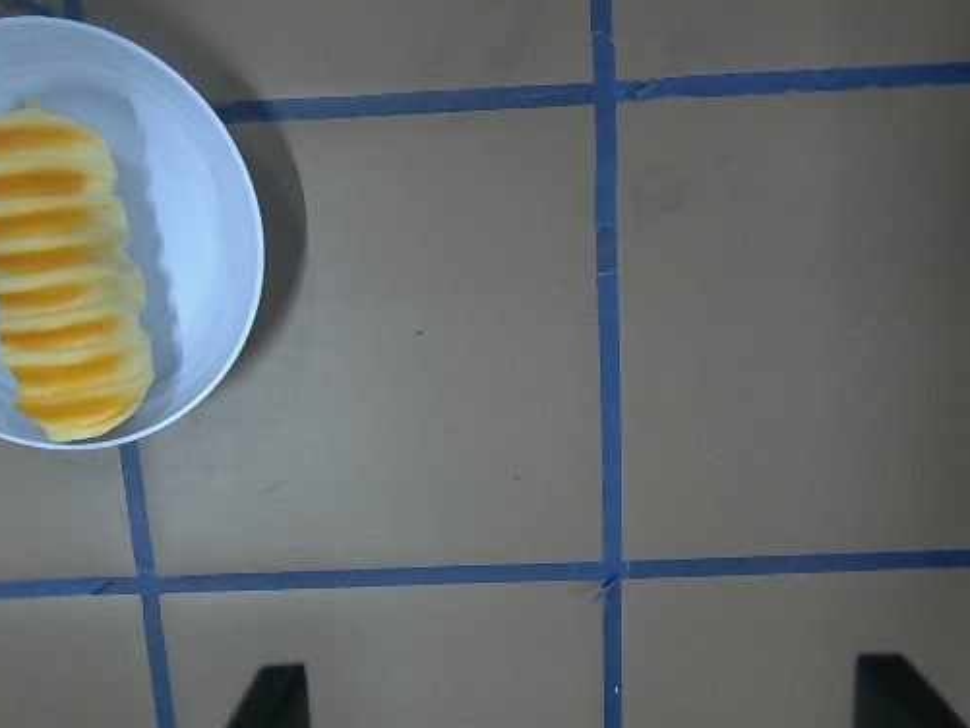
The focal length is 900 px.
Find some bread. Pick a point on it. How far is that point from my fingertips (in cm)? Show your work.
Where the fingertips would meet: pixel (575, 680), depth ≈ 16.0 cm
Bread: pixel (64, 277), depth ≈ 39.8 cm
Ahead = object depth - fingertip depth = 39.8 - 16.0 = 23.8 cm
Right of the fingertips ≈ -20.8 cm
Down from the fingertips ≈ -9.2 cm
Distance = √(ahead² + right² + down²) = √(23.8² + (-20.8)² + (-9.2)²) = 32.9 cm
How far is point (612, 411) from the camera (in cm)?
44.9
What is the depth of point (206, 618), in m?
0.479
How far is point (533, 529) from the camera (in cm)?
46.3
